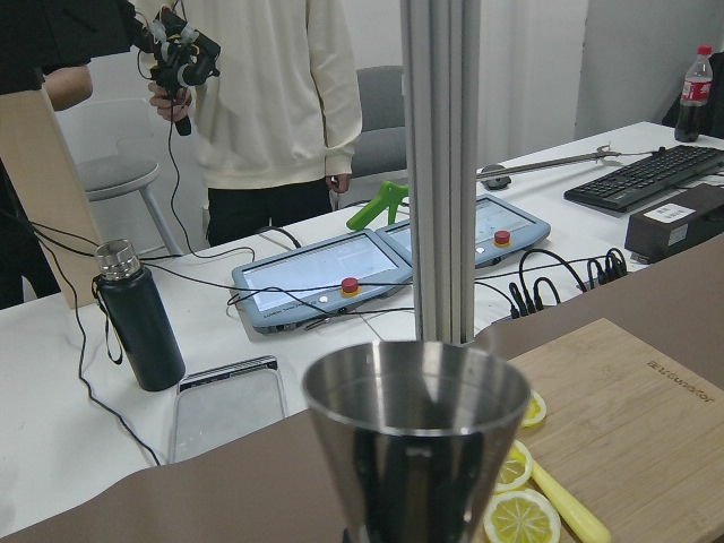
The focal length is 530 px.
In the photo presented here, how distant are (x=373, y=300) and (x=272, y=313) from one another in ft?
0.586

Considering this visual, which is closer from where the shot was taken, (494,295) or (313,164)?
(494,295)

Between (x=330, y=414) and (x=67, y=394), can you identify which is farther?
(x=67, y=394)

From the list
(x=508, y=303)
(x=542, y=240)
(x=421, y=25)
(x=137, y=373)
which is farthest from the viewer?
(x=542, y=240)

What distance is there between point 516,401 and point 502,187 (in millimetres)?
1125

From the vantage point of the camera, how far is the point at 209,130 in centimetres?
134.6

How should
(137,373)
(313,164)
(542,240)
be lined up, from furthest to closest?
(313,164), (542,240), (137,373)

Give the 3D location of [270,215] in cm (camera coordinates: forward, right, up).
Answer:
(146.4, -25.5, 16.4)

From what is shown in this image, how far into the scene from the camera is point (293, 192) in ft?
4.720

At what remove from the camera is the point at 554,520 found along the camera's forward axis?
410 millimetres

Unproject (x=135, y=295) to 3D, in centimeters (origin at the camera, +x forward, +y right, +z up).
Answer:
(70.5, -30.4, -2.8)

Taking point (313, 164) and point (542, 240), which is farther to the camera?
point (313, 164)

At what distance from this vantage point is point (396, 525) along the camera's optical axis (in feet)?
0.695

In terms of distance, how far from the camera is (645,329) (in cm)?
63.1

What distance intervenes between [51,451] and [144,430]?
0.122 m

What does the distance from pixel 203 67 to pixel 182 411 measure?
0.636m

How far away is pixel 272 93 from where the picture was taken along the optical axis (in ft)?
4.305

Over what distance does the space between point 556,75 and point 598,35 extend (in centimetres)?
22.5

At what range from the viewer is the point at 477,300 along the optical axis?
2.921 ft

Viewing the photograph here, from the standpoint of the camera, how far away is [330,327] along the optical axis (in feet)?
2.873

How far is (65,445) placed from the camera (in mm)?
709

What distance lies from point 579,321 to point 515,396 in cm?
45.7

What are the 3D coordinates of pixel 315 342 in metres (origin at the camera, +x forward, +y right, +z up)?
(0.844, -0.076, -0.108)
